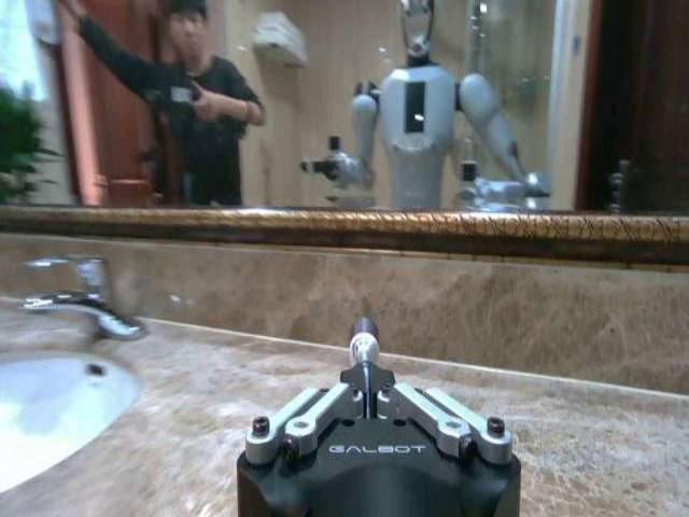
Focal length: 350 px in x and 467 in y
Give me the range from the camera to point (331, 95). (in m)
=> Roughly 3.055 m from the viewpoint.
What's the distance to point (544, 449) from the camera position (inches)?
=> Approximately 15.0 in.
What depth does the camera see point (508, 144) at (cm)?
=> About 125.8 cm from the camera.
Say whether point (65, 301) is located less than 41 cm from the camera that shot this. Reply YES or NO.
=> NO
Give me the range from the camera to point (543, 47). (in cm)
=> I'd estimate 214.8 cm.
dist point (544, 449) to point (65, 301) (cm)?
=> That's roughly 74.1 cm.
